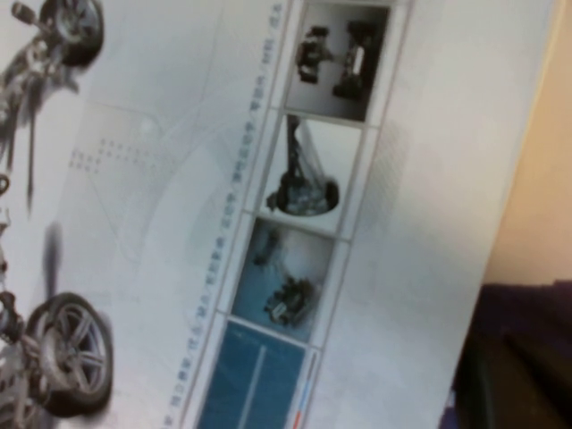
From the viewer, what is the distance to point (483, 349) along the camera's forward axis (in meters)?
0.104

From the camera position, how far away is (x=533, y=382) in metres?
0.093

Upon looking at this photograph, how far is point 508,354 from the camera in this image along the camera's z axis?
0.102m

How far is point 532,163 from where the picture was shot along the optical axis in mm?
119

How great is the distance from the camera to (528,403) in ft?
0.283

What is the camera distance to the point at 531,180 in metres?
0.119

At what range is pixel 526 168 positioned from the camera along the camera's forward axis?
0.120m

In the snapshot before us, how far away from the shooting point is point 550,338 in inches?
4.62

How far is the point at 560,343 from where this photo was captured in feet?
0.383
